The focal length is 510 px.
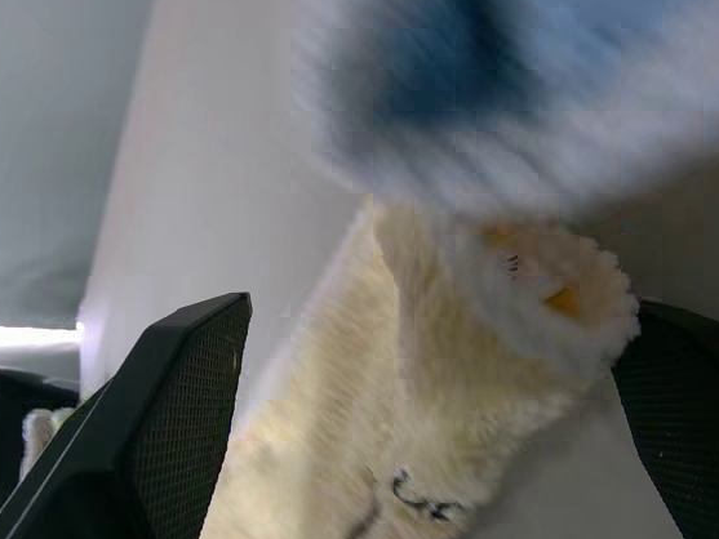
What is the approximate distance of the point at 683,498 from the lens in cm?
7.5

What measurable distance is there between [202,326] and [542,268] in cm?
5.4

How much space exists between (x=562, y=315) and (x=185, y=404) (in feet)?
0.187

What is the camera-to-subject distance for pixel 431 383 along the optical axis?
0.295 ft

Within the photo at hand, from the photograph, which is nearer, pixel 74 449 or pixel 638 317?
pixel 74 449

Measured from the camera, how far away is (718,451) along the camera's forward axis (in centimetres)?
6.8

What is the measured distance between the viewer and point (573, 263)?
0.080m

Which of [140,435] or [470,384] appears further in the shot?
[470,384]

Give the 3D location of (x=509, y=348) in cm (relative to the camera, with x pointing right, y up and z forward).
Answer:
(2.3, -1.2, 8.0)

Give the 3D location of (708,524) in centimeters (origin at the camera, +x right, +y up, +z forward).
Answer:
(4.8, -3.5, 6.9)

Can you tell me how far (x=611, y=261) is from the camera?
82 millimetres

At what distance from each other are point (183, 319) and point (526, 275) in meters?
0.055

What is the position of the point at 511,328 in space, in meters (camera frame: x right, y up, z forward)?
(0.023, -0.009, 0.078)

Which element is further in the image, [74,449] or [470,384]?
[470,384]

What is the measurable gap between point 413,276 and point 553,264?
0.022 metres

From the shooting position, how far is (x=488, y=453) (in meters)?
0.090

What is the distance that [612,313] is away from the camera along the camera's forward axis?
79mm

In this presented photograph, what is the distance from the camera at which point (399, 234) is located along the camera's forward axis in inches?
3.33

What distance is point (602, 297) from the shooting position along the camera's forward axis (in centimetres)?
8.0

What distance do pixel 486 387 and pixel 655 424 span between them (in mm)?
27
